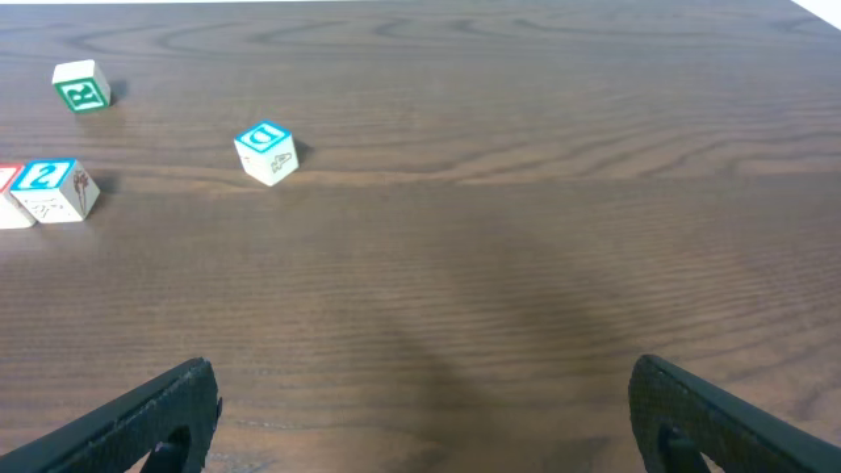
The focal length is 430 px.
The fingertips would draw level with the block at (54, 188) after a forward move of 17.8 cm.
For the fingertips to be even with the cube at (264, 145), the arm must advance 22.2 cm.
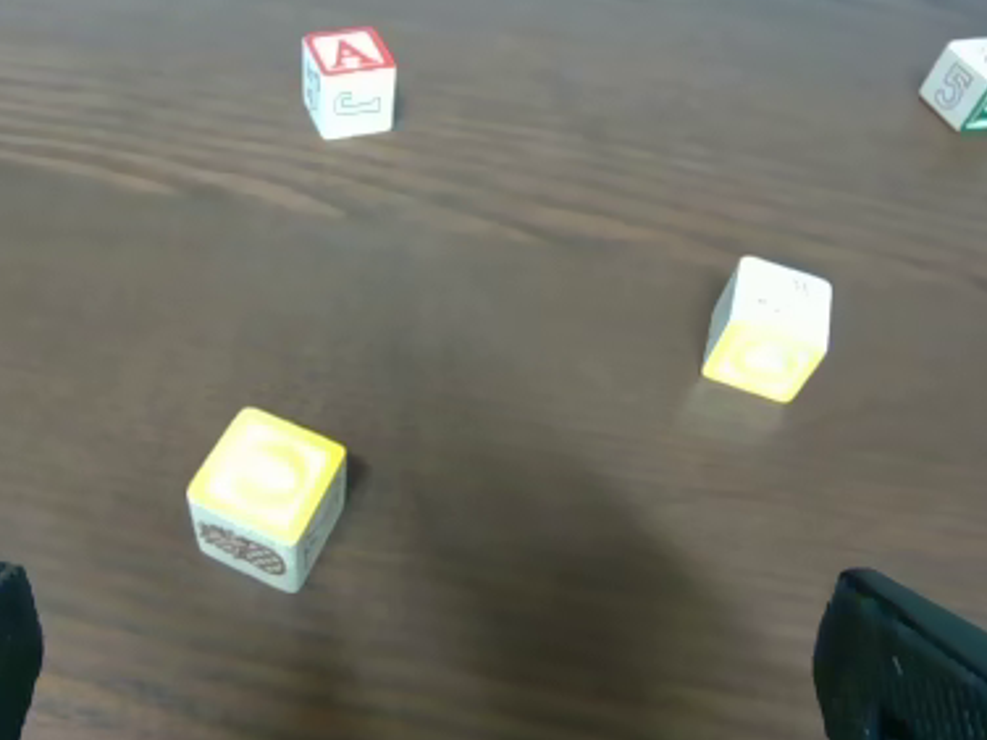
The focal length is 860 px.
The fingertips would draw level with the yellow block at (266, 476) after a forward move of 9.7 cm.
